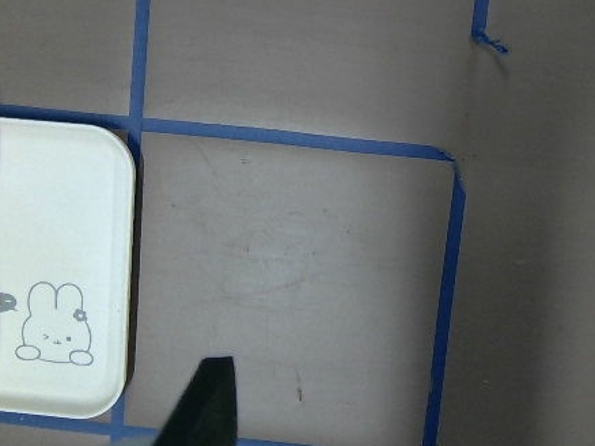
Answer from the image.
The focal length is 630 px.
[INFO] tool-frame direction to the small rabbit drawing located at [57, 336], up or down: down
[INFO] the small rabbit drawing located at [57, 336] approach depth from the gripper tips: 12.0 inches
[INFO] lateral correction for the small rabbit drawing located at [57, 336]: left
